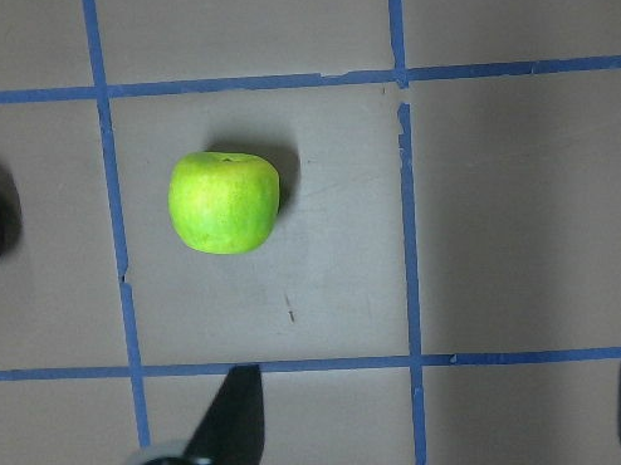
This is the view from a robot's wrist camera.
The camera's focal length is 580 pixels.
the apple located at (x=221, y=194) - width: 75 mm
camera depth of the apple located at (x=221, y=194): 398 mm
